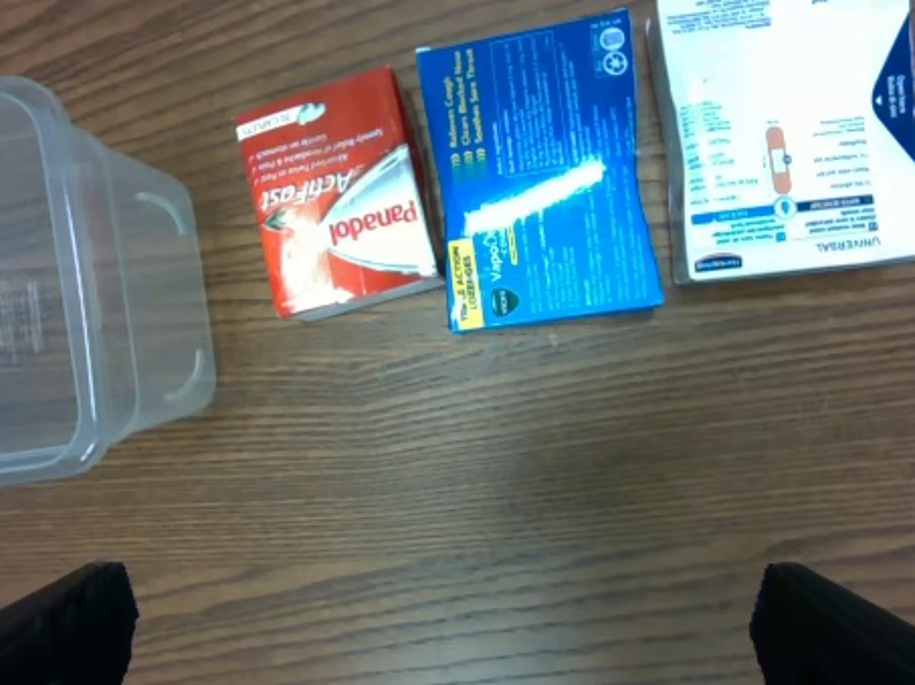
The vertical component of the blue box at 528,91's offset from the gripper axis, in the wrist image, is 6.1 cm up.
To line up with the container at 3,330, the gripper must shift left.
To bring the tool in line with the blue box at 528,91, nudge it right.
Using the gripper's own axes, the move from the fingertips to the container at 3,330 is 22.2 cm left, 5.2 cm down and 23.5 cm forward.
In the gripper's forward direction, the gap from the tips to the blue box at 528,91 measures 19.5 cm.
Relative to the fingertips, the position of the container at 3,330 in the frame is higher.
